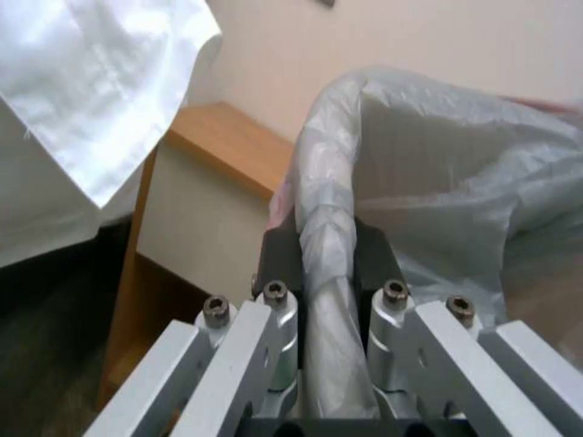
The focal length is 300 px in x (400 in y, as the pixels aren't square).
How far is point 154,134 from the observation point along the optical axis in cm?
18.2

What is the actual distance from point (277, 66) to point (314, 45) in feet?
0.288

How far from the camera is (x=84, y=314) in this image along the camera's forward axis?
0.641 m

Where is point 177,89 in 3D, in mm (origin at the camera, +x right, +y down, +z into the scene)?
(-71, -60, 184)

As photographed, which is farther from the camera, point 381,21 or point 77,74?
point 381,21

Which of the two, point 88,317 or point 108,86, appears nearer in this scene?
point 108,86

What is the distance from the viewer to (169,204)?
1.380ft

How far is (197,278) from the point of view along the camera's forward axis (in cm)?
44.2

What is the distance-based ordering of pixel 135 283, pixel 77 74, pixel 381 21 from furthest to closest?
pixel 381 21
pixel 135 283
pixel 77 74

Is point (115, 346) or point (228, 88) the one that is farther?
point (228, 88)

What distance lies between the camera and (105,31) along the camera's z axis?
0.522ft

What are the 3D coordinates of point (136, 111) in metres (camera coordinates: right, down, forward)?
(-0.092, -0.047, 0.175)

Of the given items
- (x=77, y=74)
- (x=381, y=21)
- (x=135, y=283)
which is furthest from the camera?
(x=381, y=21)

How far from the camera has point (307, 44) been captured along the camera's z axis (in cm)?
65.9

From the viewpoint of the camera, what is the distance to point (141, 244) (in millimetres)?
441

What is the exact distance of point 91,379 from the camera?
1.832 ft

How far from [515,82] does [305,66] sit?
0.453 m

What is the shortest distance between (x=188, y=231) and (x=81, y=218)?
140mm

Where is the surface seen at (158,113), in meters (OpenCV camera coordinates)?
(-0.082, -0.049, 0.181)

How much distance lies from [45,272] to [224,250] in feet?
1.666

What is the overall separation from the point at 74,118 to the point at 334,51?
23.33 inches

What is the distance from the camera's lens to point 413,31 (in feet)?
2.075

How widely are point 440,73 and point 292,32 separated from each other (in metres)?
0.331
